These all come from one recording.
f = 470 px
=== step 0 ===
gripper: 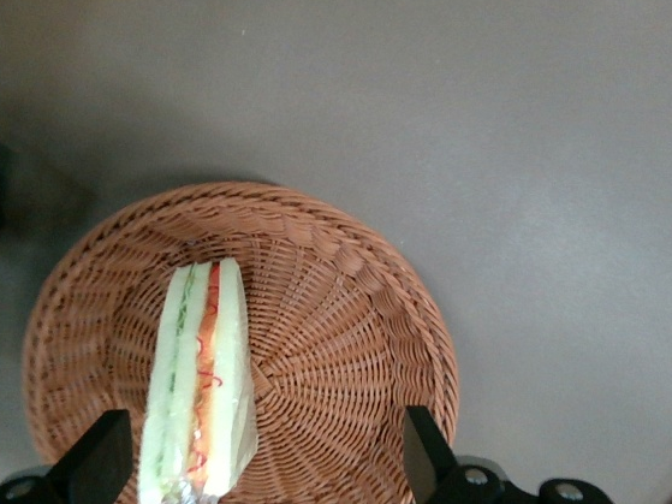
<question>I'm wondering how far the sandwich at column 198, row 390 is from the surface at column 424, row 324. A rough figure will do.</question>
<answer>~14 centimeters</answer>
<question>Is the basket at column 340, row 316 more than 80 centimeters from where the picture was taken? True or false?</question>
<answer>false</answer>
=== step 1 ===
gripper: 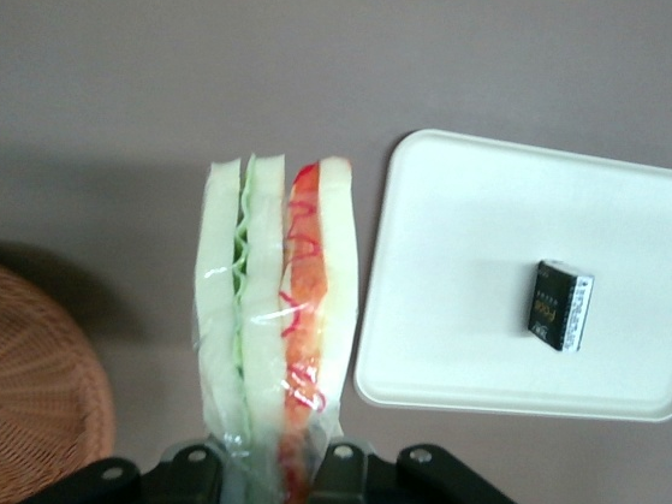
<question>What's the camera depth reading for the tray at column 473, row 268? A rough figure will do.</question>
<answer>~44 centimeters</answer>
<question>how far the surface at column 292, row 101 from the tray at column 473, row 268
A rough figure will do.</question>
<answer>~23 centimeters</answer>
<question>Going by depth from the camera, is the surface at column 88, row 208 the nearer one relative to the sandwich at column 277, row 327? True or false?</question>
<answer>false</answer>
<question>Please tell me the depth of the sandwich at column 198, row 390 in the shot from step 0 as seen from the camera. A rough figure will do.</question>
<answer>~26 centimeters</answer>
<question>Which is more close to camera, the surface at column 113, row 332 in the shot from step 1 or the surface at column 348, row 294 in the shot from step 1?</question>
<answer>the surface at column 348, row 294 in the shot from step 1</answer>
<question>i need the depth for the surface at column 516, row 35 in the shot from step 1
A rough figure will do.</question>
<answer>~41 centimeters</answer>
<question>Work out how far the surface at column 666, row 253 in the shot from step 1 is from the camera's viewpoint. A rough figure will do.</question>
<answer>~47 centimeters</answer>
